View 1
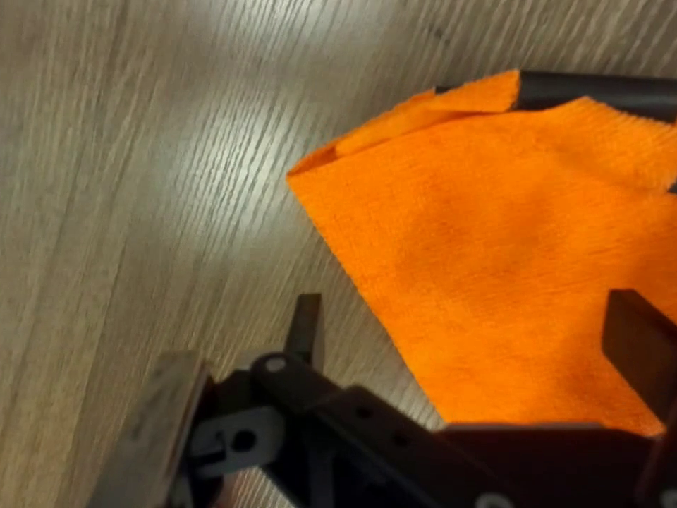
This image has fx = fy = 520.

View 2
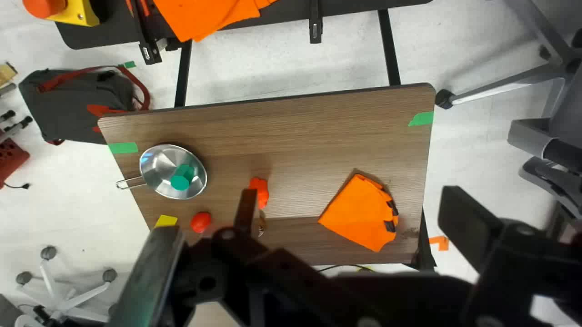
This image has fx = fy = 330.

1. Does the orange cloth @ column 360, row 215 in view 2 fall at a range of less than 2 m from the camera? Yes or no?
yes
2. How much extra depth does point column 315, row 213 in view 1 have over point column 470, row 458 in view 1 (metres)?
0.131
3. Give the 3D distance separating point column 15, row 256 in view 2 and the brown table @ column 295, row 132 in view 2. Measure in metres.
2.362
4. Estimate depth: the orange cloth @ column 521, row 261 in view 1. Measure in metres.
0.197
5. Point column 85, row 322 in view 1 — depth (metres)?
0.271
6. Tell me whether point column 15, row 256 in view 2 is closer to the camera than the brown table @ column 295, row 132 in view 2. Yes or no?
no
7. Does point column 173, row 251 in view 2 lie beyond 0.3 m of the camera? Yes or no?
no
